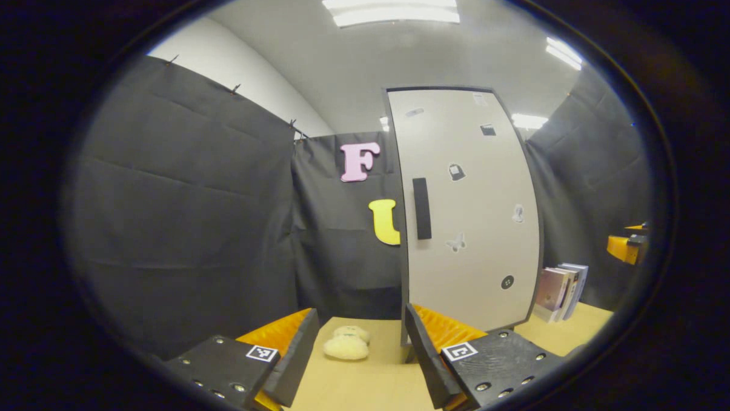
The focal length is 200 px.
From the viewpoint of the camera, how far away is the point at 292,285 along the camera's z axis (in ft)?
3.60

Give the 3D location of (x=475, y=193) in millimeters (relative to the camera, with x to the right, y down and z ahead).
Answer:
(257, -33, 399)

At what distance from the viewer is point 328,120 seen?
127.35 inches

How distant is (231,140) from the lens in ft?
2.80

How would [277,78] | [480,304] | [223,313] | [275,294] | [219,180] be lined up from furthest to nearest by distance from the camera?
[277,78]
[275,294]
[219,180]
[223,313]
[480,304]

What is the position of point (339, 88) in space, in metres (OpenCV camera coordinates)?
(-0.354, -1.992, 2.384)

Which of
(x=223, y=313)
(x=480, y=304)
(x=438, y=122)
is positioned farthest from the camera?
(x=223, y=313)

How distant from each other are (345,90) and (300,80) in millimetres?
712

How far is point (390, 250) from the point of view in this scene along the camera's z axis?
115.0 centimetres

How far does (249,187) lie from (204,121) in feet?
1.72

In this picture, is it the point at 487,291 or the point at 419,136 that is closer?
the point at 487,291

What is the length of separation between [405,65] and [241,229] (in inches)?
107.12

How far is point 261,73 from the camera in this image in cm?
150.6

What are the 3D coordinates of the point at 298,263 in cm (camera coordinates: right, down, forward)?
(-43.7, 44.0, 117.2)

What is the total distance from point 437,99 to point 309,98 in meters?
2.82

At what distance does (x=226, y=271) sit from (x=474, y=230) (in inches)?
39.76

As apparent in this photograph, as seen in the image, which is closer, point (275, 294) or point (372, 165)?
point (275, 294)

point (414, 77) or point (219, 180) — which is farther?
point (414, 77)

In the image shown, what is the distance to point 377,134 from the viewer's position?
1496 mm

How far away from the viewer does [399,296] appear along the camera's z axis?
1032 mm

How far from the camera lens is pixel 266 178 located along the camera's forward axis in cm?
112.3

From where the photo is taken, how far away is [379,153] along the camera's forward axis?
4.700ft

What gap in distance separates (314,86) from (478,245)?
3.00 metres
